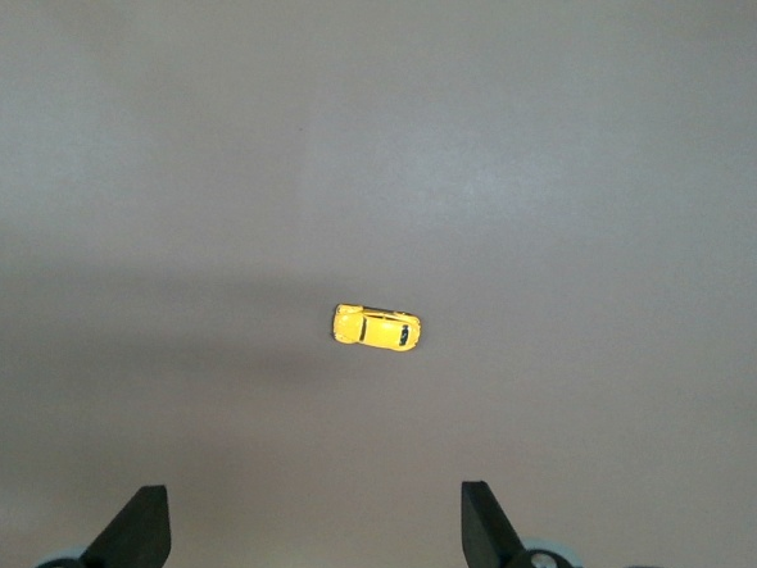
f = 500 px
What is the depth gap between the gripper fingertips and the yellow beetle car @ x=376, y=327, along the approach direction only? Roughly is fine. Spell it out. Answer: Four hundred twenty-two millimetres
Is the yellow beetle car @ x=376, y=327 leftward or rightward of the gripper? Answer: Right
